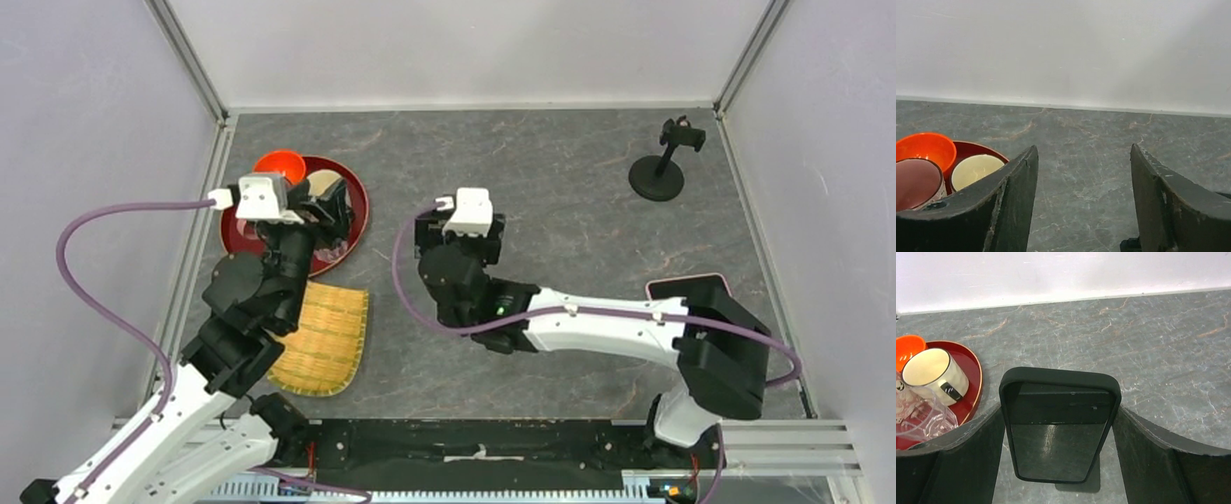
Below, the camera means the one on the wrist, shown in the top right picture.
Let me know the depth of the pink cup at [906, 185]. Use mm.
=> About 391mm from the camera.
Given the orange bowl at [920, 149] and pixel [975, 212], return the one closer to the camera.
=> That would be pixel [975, 212].
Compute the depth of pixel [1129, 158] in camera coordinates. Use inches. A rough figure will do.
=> It's roughly 25in from the lens.
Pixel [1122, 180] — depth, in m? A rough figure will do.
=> That's 0.59m.
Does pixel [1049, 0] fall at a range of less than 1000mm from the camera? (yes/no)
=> yes
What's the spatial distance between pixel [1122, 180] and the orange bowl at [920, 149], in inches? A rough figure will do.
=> Just about 16in.
